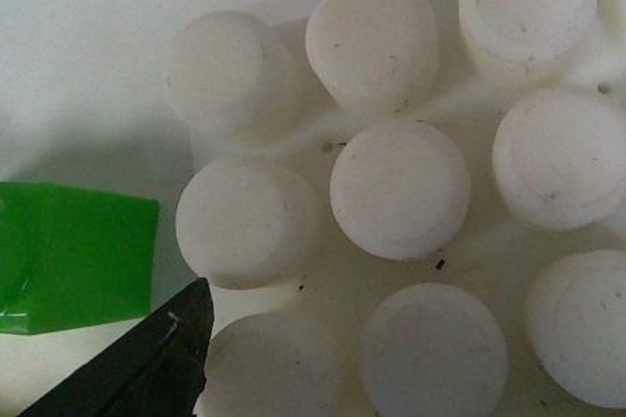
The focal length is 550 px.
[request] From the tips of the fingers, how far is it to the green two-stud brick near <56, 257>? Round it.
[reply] 3in
